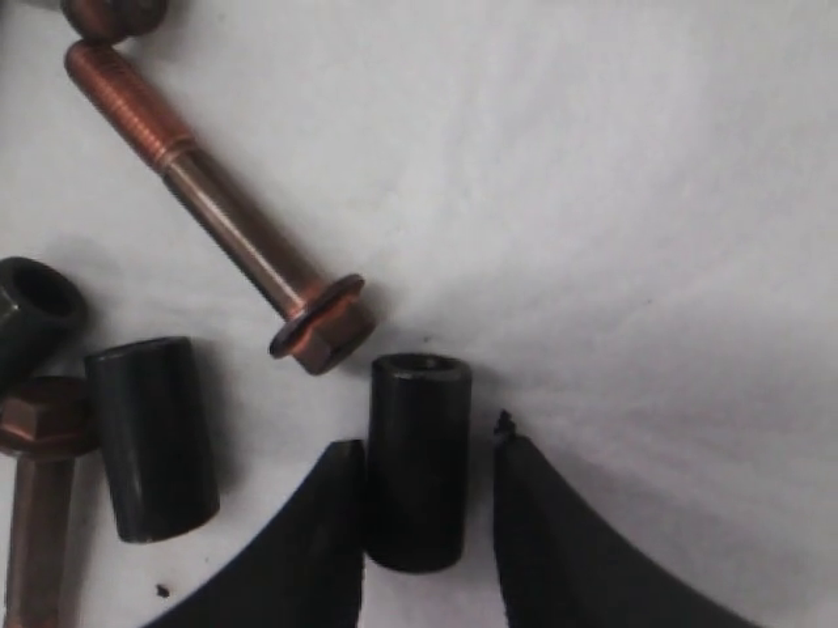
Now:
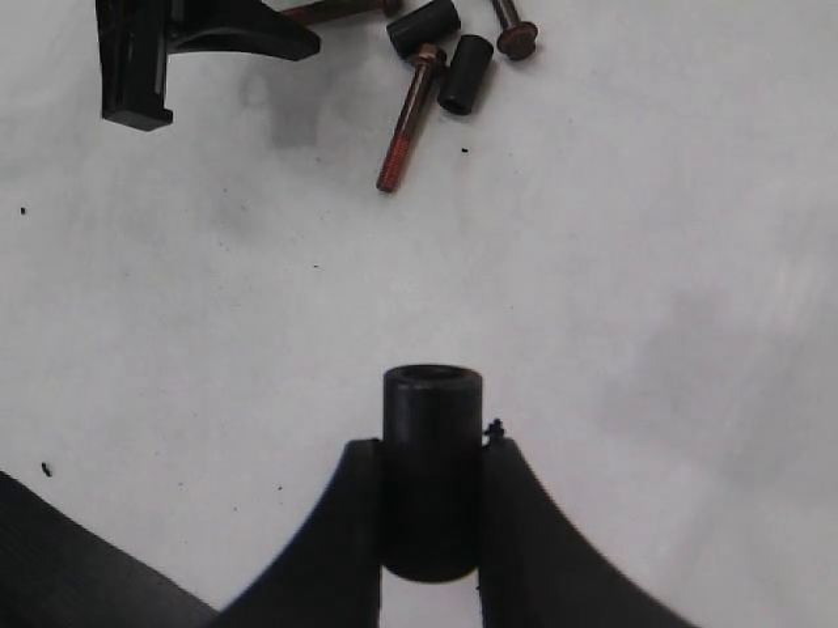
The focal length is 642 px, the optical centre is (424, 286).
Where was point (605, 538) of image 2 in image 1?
out of view
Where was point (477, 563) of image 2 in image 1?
on the gripper
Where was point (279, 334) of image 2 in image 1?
out of view
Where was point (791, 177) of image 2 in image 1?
out of view
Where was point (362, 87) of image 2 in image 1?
out of view
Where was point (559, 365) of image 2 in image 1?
out of view
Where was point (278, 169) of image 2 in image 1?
out of view
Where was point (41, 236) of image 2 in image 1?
out of view
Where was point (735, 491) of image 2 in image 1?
out of view
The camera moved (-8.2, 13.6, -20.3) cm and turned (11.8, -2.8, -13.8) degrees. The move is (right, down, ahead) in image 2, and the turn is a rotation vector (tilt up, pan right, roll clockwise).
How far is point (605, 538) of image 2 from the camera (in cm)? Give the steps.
Match in image 1: out of view, so can't triangulate
Estimated depth ~ 28.2 cm
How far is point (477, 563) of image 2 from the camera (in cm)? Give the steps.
Match in image 1: it moves with the camera, so can't triangulate
Estimated depth ~ 10.7 cm
